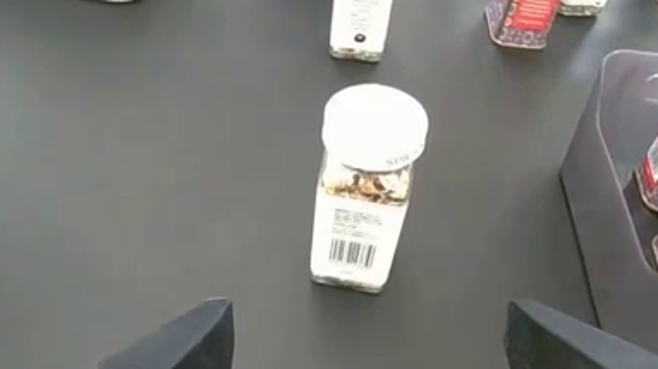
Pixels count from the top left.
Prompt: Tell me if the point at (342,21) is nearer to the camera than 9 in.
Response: no

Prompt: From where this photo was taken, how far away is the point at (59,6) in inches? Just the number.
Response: 18.8

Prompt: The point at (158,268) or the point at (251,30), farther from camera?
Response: point at (251,30)

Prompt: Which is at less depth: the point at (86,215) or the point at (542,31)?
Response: point at (86,215)

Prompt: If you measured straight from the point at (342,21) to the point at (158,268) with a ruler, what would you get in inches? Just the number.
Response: 9.4

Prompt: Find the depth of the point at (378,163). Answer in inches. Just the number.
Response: 9.3

